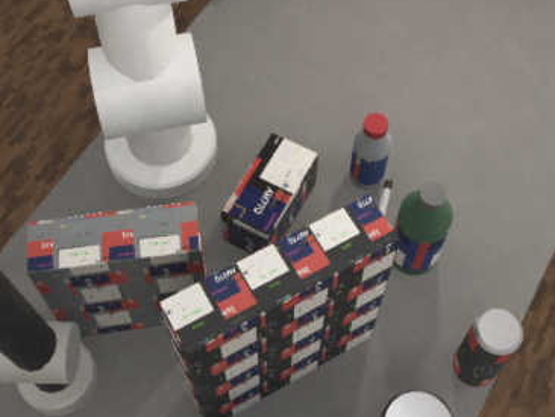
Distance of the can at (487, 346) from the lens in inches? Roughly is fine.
35 inches
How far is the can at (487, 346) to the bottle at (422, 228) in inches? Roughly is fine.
6 inches
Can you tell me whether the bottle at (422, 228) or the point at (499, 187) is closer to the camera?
the bottle at (422, 228)
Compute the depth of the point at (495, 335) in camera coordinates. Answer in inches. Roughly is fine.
36 inches
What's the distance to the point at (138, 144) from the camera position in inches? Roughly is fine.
42 inches
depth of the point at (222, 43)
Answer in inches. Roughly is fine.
49 inches
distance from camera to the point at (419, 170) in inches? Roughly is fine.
45 inches
